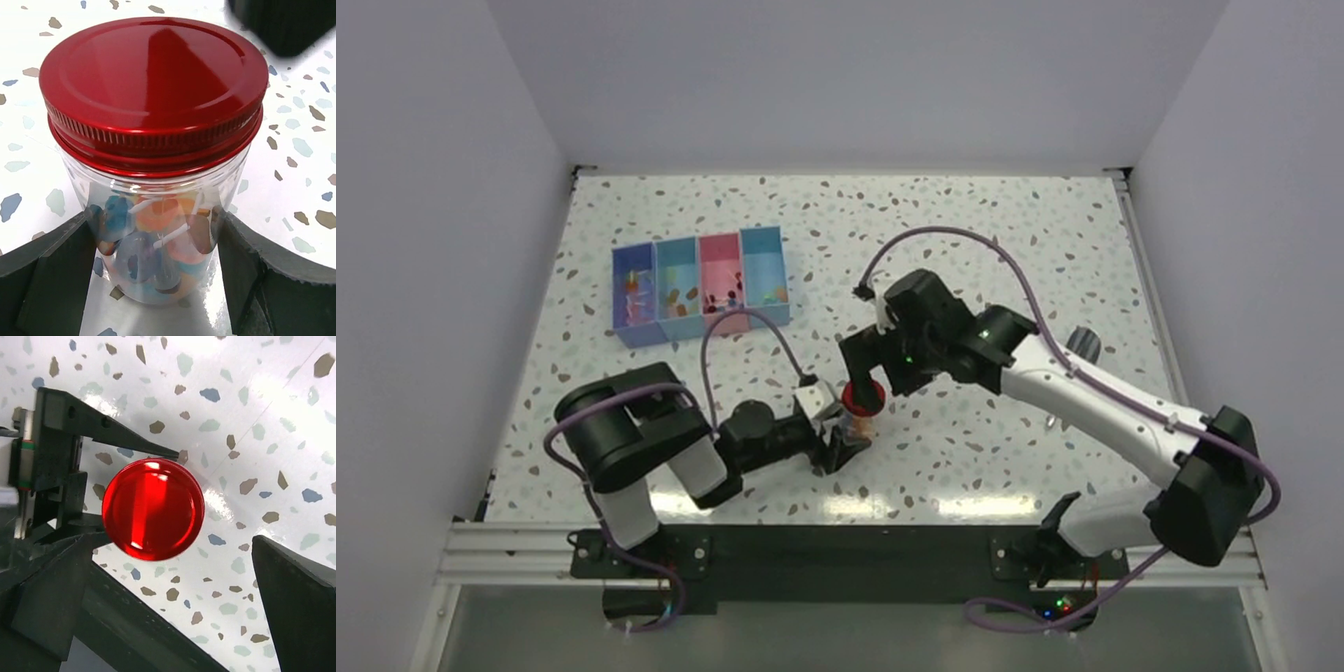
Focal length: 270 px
In this photo, of the surface at (201,79) and the surface at (270,88), the one closer to the camera is the surface at (201,79).
The depth of the round red metal lid at (154,77) is 6.9 centimetres.
The depth of the tiny coloured wrapped candies at (154,228) is 8.5 centimetres.
The direct distance between the round red metal lid at (154,77) and the tiny coloured wrapped candies at (154,228) works out to 4.5 centimetres.
Relative to the camera, the surface at (187,22) sits at a depth of 9.1 centimetres.
Comparing how far the surface at (10,85) and the surface at (207,185) are from the camera, the nearer is the surface at (207,185).
